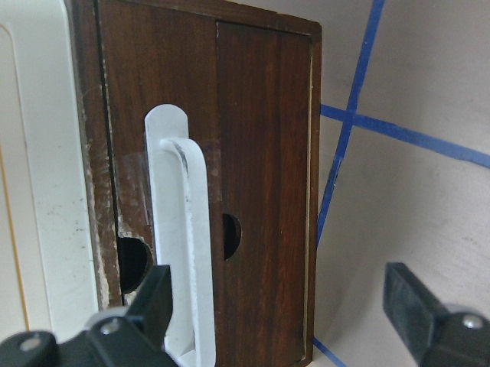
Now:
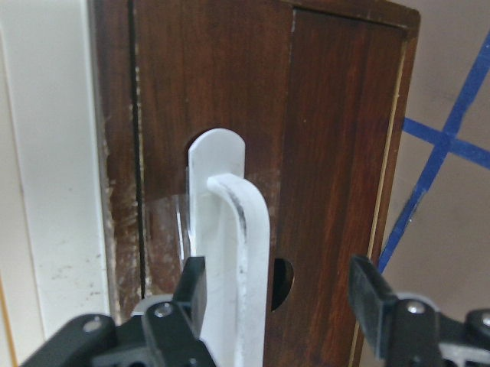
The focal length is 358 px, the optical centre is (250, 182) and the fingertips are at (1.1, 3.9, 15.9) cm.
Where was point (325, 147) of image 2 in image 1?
[255, 125]
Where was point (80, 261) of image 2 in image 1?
[67, 202]
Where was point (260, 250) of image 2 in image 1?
[200, 184]
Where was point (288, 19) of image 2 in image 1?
[213, 28]
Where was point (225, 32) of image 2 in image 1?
[166, 37]
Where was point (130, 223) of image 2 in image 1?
[104, 172]
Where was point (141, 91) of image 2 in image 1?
[107, 75]
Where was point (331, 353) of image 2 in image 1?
[286, 306]
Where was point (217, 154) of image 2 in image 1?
[166, 122]
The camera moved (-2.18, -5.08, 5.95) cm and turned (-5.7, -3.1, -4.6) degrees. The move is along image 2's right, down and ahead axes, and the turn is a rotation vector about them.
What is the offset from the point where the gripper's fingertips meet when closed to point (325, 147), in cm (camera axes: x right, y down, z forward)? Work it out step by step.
In image 1: (255, 125)
Lens distortion: small
Corrected for the turn = (255, 125) rotated by (5.7, 3.1, 4.6) degrees = (281, 89)
Parallax in y = 89 - 147 = -58 px
Pixels from centre = 89 - 182 = -93 px
Depth = (focal length * move down - pixels from centre * move ahead) / parallax = (358 * (-5.08) - (-93) * 5.95) / (-58) = (-1818.64 - (-553.35)) / (-58) = -1265.29 / (-58) = 21.8 cm
Right of the camera = (x - centre x) * depth / focal length = (325 - 250) * 21.8 / 358 = 4.6 cm
Down from the camera = (y - centre y) * depth / focal length = (147 - 182) * 21.8 / 358 = -2.1 cm
From the fingertips = (right, down, depth) - fingertips = (4.6, -2.1, 21.8) - (1.1, 3.9, 15.9) = (3.5, -6.0, 5.9) cm
If I closed now, would that point be between the fingertips? no
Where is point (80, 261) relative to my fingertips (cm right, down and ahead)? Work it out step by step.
In image 1: (67, 202)
Lens distortion: small
Corrected for the turn = (67, 202) rotated by (5.7, 3.1, 4.6) degrees = (91, 153)
Parallax in y = 153 - 261 = -108 px
Pixels from centre = 153 - 182 = -29 px
Depth = (focal length * move down - pixels from centre * move ahead) / parallax = (358 * (-5.08) - (-29) * 5.95) / (-108) = (-1818.64 - (-172.55)) / (-108) = -1646.09 / (-108) = 15.2 cm
Right of the camera = (x - centre x) * depth / focal length = (80 - 250) * 15.2 / 358 = -7.2 cm
Down from the camera = (y - centre y) * depth / focal length = (261 - 182) * 15.2 / 358 = 3.4 cm
From the fingertips = (right, down, depth) - fingertips = (-7.2, 3.4, 15.2) - (1.1, 3.9, 15.9) = (-8.3, -0.5, -0.7) cm
If I closed now, would that point be between the fingertips? no
